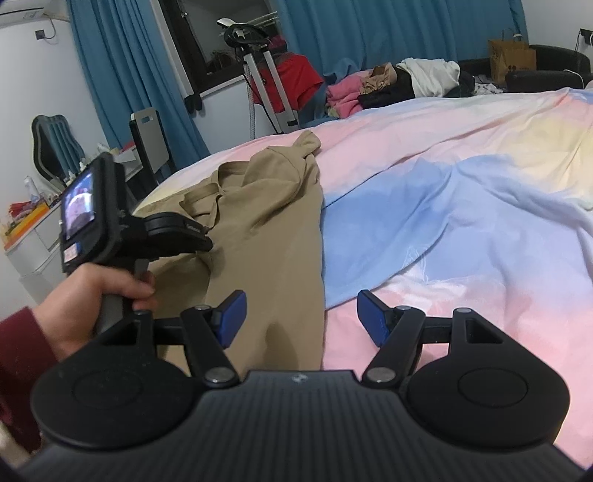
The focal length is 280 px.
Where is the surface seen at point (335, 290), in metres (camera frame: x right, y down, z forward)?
(0.029, 0.051, 0.237)

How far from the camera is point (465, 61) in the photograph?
122.6 cm

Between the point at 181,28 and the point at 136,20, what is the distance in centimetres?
34.7

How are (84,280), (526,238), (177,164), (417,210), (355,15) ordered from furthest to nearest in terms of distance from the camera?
(177,164), (355,15), (417,210), (526,238), (84,280)

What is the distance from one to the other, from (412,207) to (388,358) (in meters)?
0.262

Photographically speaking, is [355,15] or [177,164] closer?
[355,15]

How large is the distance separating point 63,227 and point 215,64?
1864 mm

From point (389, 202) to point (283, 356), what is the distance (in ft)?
0.717

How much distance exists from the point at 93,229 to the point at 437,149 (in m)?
0.445

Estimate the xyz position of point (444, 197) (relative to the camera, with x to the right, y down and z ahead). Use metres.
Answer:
(0.168, -0.040, 0.294)

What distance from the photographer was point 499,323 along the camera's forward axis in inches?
6.34

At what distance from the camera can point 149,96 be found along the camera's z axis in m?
1.470

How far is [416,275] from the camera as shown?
0.226 m

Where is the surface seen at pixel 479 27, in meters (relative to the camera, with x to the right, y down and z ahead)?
(1.097, -1.259, 1.078)

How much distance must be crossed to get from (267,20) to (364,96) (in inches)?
35.87

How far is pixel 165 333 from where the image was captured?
0.255 feet

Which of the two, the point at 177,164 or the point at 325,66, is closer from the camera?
the point at 325,66

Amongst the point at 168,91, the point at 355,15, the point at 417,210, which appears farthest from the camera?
the point at 168,91

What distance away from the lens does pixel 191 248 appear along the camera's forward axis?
257 mm

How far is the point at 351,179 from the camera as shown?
387 mm

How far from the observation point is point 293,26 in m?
1.225

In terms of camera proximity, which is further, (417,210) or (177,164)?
(177,164)

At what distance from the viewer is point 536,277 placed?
16.8 centimetres
